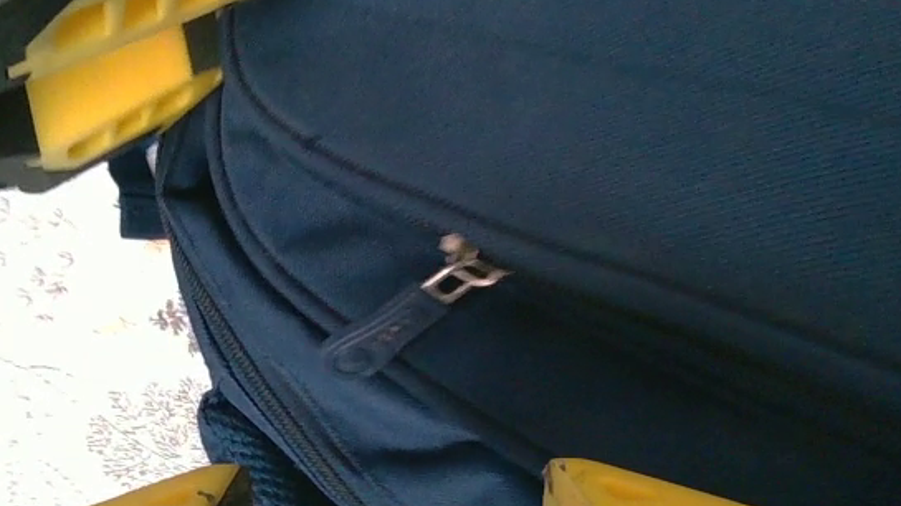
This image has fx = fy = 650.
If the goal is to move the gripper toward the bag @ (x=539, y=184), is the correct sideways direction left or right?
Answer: right
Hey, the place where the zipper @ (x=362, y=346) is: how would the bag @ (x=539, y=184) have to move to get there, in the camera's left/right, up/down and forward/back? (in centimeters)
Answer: left: 3.3 / down: 3.2 / forward: 2.3
